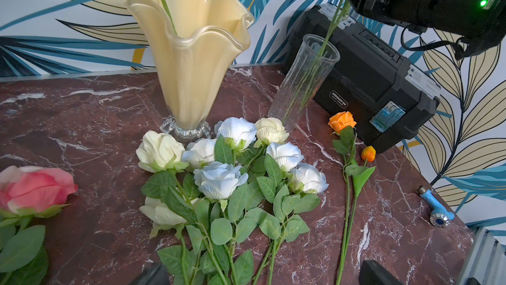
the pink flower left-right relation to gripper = left
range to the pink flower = 0.239 meters
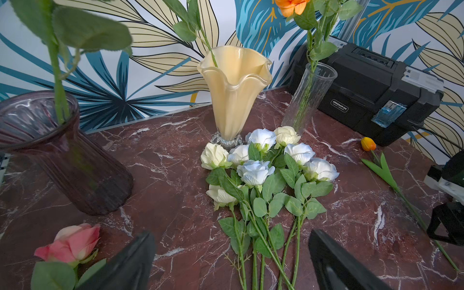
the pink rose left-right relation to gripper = left
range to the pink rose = 0.259 meters
